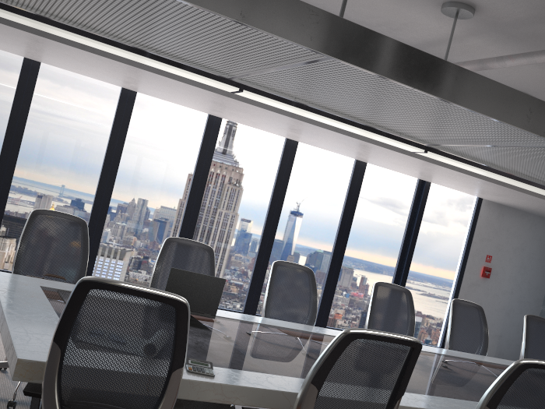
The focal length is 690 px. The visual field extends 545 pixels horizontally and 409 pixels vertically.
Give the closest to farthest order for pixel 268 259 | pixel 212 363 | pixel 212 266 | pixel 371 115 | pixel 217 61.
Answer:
pixel 212 363, pixel 217 61, pixel 371 115, pixel 212 266, pixel 268 259

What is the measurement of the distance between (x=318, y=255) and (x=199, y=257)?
4.66 m

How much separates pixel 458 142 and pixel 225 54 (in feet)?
6.11

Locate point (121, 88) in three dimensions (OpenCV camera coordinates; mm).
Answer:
(-1834, -1404, 8408)

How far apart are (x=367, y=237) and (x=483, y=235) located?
212 centimetres

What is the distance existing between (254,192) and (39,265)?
482cm

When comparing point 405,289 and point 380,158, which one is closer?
point 405,289

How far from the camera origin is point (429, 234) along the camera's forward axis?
10.5 meters

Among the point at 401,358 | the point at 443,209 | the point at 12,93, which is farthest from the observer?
the point at 443,209

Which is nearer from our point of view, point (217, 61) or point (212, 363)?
point (212, 363)

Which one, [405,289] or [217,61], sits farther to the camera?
[405,289]

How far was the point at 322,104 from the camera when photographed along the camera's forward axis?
471 cm

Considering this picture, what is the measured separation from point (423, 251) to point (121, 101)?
502cm

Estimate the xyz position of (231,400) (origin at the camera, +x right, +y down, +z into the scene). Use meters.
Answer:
(-0.18, 0.85, 2.96)

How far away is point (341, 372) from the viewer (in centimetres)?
283

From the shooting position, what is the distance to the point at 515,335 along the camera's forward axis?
1139 centimetres

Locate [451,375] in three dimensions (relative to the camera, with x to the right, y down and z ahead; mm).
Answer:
(1216, 1155, 4645)

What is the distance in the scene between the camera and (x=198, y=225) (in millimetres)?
8984

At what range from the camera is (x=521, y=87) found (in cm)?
696

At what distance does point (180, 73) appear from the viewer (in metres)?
5.71

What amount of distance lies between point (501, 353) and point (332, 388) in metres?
9.30

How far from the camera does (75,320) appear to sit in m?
2.44

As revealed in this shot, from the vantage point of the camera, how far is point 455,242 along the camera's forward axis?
10713 mm
